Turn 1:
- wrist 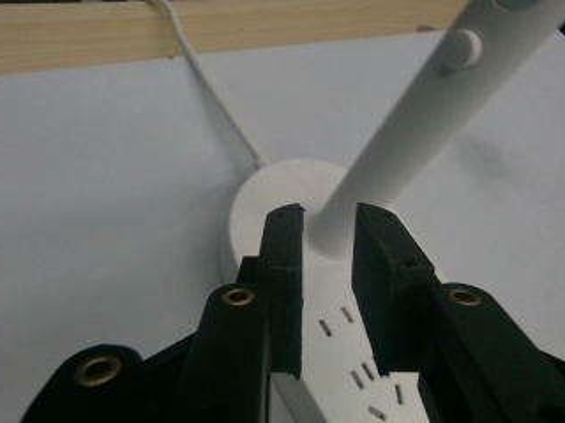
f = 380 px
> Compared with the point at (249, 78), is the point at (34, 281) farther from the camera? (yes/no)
no
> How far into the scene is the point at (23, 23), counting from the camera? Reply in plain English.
Looks like 10.5 inches.
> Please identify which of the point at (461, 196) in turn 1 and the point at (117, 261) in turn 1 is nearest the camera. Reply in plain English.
The point at (117, 261) in turn 1, by the look of it.
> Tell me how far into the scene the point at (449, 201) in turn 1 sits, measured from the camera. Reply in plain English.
It's 11.1 inches away.
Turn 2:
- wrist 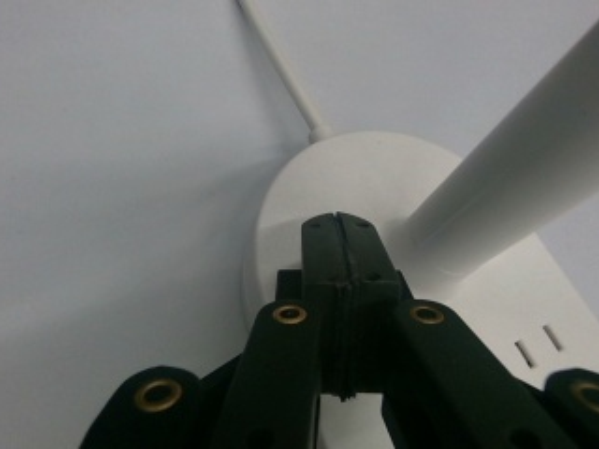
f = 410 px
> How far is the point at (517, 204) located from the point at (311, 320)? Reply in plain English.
Close to 1.9 inches.
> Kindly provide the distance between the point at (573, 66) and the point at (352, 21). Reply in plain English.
approx 7.2 inches
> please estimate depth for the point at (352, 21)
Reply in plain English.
8.8 inches or so.
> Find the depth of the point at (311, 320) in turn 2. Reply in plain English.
Approximately 2.7 inches.
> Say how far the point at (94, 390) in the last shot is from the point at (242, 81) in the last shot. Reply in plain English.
Close to 5.3 inches.
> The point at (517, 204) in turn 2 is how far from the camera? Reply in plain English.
Looks like 3.2 inches.
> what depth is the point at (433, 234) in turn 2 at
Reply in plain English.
It's roughly 3.9 inches from the lens.
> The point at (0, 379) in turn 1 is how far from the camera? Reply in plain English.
That's 5.9 inches.
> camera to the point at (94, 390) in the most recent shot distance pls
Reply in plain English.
4.5 inches, roughly.
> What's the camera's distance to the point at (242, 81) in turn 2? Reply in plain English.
7.2 inches from the camera.
